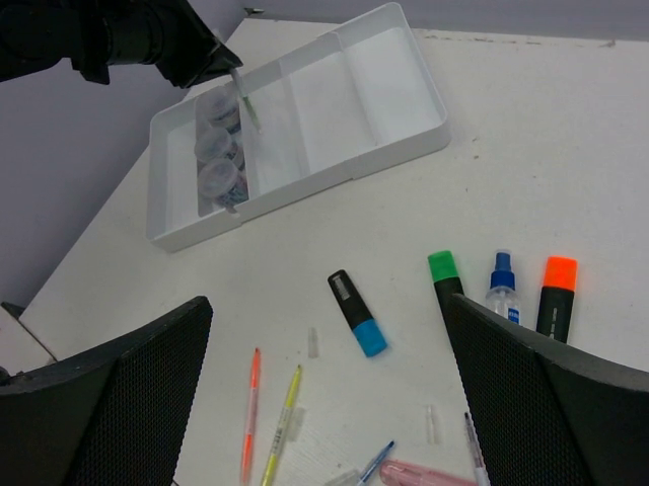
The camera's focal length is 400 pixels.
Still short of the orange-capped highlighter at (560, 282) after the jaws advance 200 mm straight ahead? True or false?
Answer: false
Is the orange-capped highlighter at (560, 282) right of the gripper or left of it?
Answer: That's right.
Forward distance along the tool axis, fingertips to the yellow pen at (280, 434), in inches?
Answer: 1.3 in in the pointing direction.
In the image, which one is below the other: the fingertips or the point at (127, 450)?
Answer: In the image, the point at (127, 450) is below the fingertips.
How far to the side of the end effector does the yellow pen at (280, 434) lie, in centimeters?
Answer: Close to 5.3 cm left.
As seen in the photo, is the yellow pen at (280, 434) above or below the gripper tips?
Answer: The yellow pen at (280, 434) appears below the gripper tips in the photo.
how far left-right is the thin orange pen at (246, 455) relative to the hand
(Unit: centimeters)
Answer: 8.8 cm left.
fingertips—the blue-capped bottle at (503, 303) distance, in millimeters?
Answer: Roughly 275 mm.
